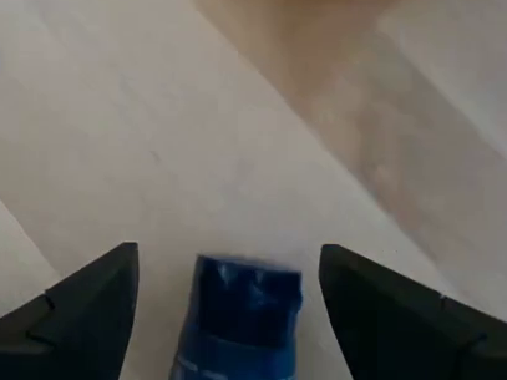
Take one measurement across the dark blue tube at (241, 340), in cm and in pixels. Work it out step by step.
Actual span ≈ 2.9 cm
Endpoints: (180, 337), (295, 344)
Span in pixels = √((295 - 180)² + (344 - 337)²) = 115 px
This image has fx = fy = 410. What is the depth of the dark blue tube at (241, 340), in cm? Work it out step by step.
Depth = focal length × actual span / span in pixels = 410 × 2.9 / 115 = 10.3 cm
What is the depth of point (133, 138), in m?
0.132
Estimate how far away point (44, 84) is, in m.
0.134
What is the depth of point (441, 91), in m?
0.143
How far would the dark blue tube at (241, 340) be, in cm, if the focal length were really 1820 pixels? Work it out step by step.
Depth = focal length × actual span / span in pixels = 1820 × 2.9 / 115 = 45.9 cm
